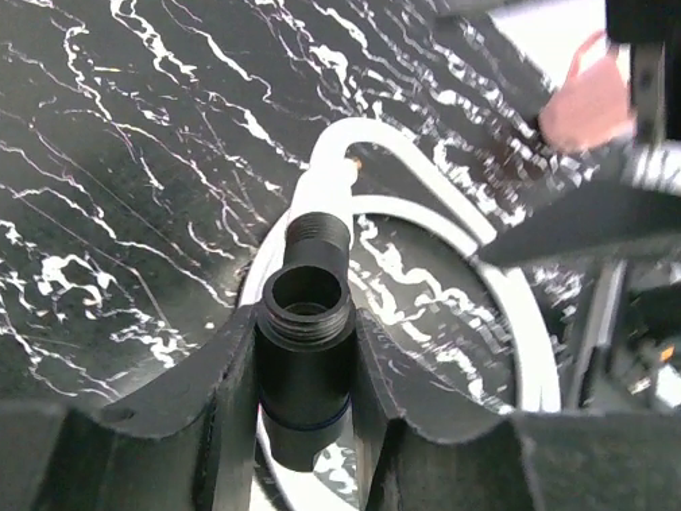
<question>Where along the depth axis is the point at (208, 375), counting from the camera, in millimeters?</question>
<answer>Roughly 92 mm</answer>
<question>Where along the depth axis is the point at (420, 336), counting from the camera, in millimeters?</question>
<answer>Roughly 437 mm</answer>
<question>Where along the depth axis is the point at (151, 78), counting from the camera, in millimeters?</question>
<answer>Roughly 390 mm</answer>
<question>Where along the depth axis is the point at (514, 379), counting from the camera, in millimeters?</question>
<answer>Roughly 475 mm</answer>
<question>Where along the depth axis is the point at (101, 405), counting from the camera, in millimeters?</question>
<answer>Roughly 299 mm</answer>
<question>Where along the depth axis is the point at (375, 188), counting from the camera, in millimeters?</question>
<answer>Roughly 468 mm</answer>
